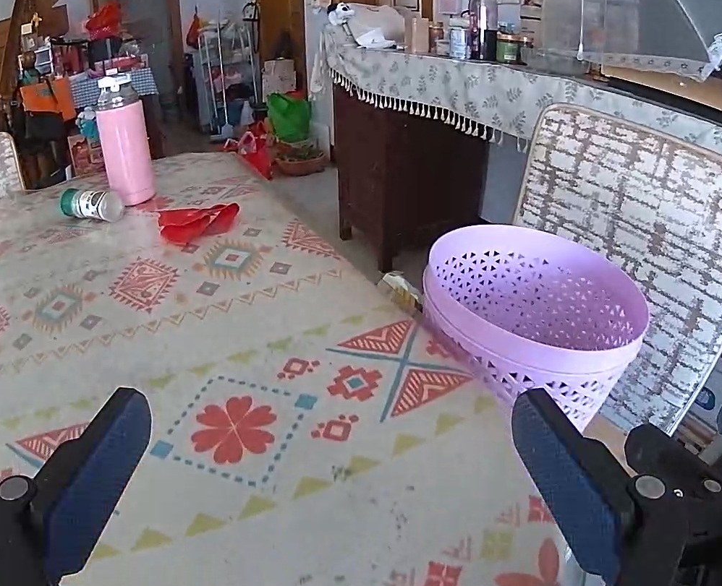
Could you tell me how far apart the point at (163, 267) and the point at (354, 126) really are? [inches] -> 56.0
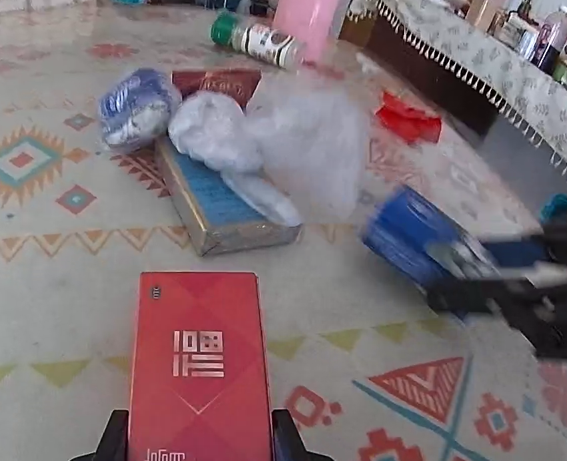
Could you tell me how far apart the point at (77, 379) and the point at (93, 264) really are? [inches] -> 2.3
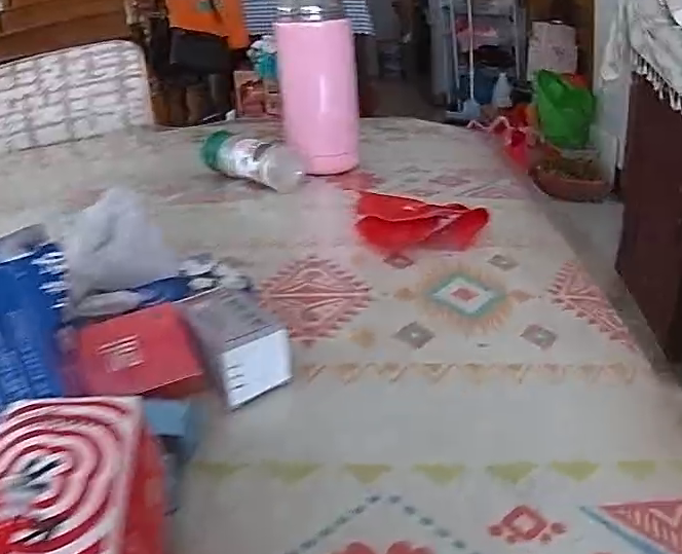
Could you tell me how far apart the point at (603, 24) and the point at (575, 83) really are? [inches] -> 13.9
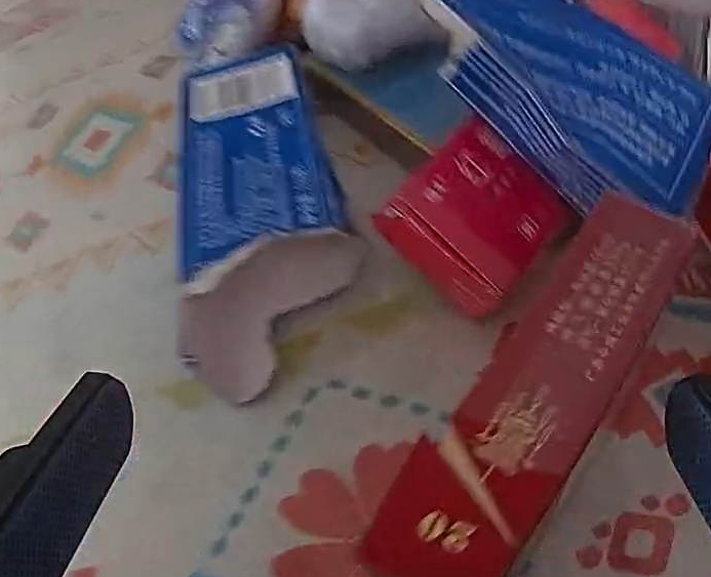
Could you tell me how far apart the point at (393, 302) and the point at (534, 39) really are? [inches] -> 3.4
